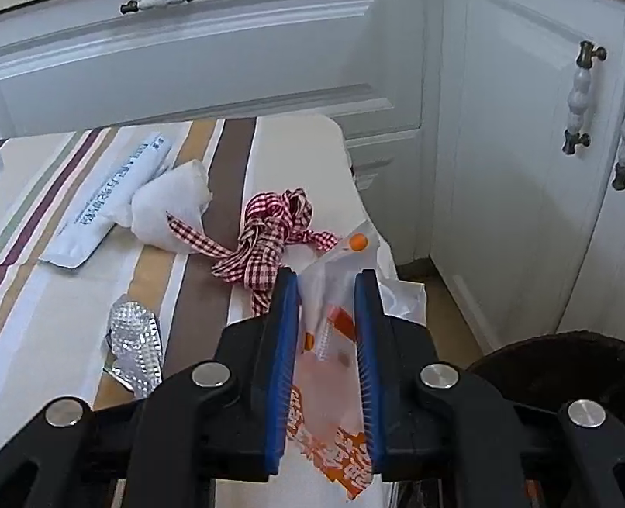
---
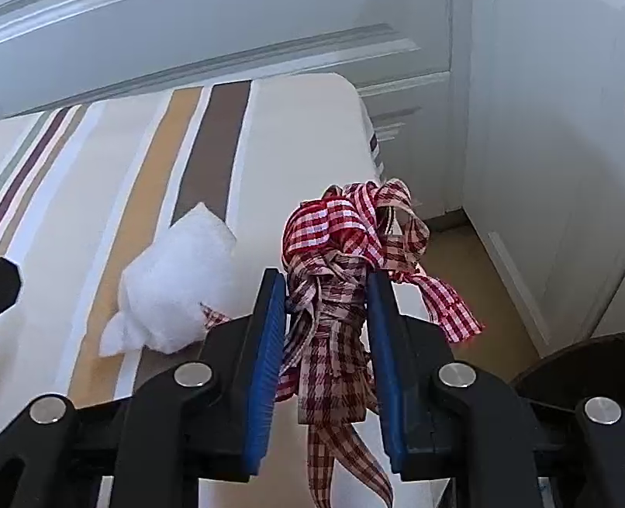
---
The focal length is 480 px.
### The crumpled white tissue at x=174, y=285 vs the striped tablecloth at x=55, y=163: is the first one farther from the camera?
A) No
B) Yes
A

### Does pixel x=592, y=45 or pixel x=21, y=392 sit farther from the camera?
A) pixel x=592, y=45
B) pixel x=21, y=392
A

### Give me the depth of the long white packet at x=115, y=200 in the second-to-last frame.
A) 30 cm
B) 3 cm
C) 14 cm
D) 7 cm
A

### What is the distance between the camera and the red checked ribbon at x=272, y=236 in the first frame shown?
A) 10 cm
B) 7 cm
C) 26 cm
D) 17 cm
C

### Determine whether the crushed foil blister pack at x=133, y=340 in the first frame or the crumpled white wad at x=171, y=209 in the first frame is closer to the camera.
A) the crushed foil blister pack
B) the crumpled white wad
A

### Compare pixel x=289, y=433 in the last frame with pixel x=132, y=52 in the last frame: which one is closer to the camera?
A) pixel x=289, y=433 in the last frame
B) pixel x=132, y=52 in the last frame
A

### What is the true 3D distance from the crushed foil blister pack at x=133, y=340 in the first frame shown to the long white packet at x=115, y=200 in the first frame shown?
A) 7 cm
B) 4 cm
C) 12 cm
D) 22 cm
C

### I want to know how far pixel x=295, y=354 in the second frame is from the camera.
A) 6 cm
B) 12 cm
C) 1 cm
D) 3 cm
B

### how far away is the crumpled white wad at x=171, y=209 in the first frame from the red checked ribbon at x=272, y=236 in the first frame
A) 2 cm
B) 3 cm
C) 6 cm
C

